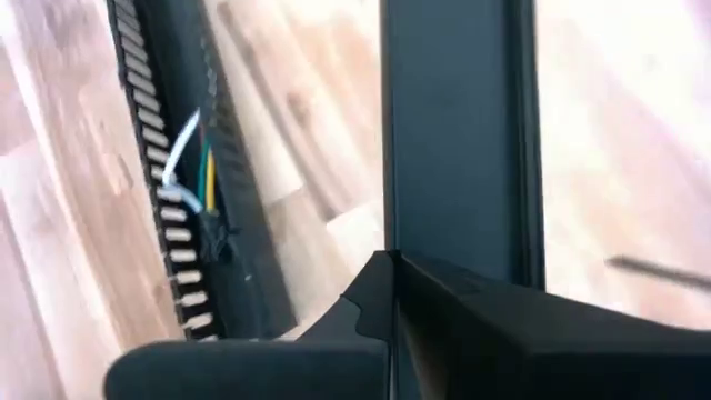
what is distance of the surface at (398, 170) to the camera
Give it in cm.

11.8

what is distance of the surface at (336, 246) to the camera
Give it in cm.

24.1

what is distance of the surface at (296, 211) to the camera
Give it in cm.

24.8

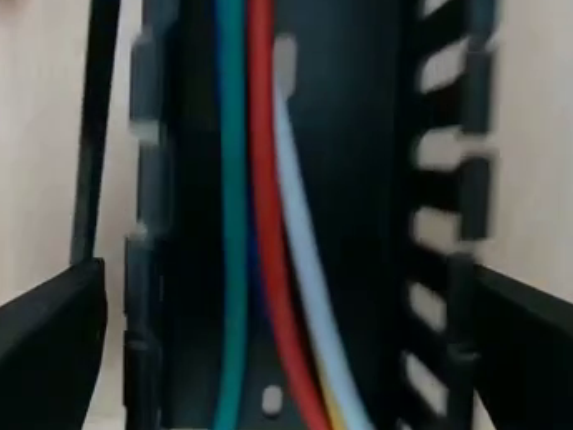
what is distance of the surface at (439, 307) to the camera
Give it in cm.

10.3

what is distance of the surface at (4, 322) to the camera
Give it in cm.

7.3

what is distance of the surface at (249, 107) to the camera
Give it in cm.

10.8

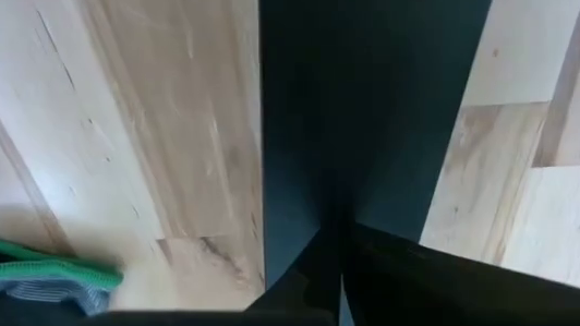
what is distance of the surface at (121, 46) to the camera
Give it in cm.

13.2

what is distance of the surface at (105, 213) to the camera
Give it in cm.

17.1

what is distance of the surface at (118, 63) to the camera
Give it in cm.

13.5

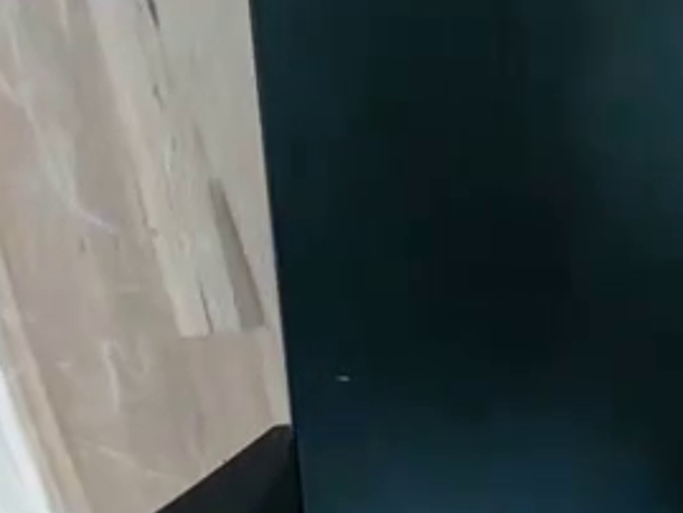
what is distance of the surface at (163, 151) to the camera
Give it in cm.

15.4

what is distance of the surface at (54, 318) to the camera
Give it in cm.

16.6

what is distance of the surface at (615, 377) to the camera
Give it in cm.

8.6

